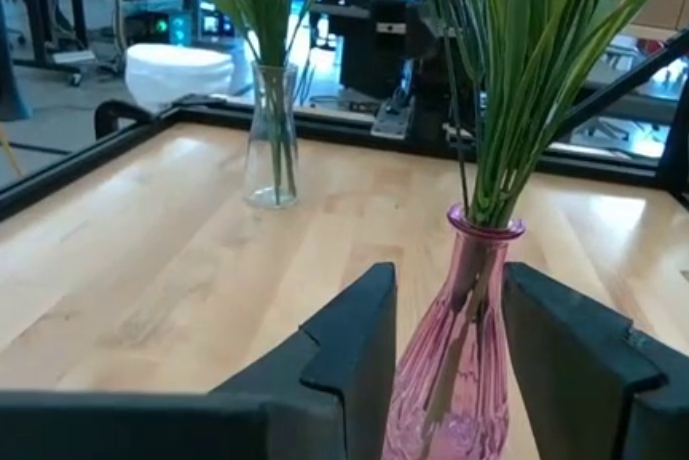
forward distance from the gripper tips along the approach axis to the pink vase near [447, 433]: 4 inches.
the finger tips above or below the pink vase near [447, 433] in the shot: Above.
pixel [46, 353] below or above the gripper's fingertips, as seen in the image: Below.
